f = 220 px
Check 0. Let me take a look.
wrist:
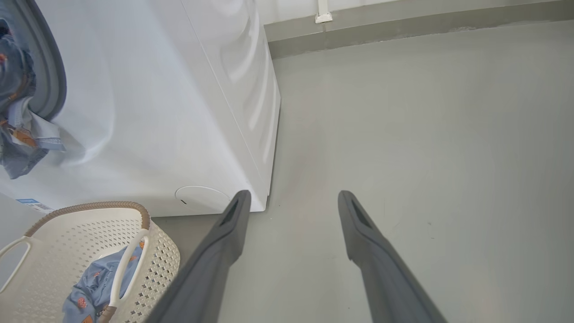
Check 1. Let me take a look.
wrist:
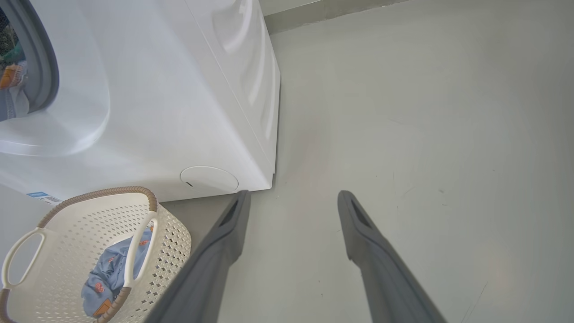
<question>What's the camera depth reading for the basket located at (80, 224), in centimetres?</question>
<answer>around 45.3 cm</answer>
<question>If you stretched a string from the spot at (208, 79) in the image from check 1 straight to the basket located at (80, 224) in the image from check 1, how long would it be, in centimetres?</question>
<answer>around 45.6 cm</answer>
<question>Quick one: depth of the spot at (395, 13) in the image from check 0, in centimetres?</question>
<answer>around 84.6 cm</answer>
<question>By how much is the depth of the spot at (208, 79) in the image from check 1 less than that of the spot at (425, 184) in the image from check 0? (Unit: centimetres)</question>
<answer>18.5 cm</answer>
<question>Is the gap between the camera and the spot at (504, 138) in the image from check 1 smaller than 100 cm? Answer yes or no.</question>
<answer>yes</answer>
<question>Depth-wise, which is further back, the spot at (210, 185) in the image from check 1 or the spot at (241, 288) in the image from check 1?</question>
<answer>the spot at (210, 185) in the image from check 1</answer>
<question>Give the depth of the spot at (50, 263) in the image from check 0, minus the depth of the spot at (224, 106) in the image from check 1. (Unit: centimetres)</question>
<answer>12.6 cm</answer>
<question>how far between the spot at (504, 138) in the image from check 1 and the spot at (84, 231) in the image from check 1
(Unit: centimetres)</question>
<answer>around 87.0 cm</answer>
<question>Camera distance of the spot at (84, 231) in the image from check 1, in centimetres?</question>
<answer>around 46.1 cm</answer>
